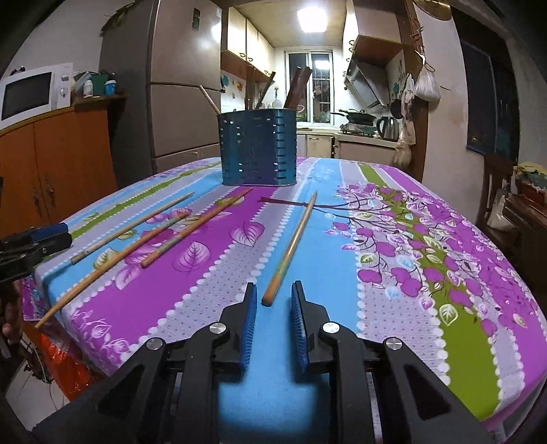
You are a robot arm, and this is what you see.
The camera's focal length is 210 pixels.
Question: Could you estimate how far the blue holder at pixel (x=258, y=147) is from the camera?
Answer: around 34.2 centimetres

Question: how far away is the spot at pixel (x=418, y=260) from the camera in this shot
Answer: around 15.3 centimetres

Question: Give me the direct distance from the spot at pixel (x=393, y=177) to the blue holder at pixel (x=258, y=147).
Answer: around 35.6 centimetres

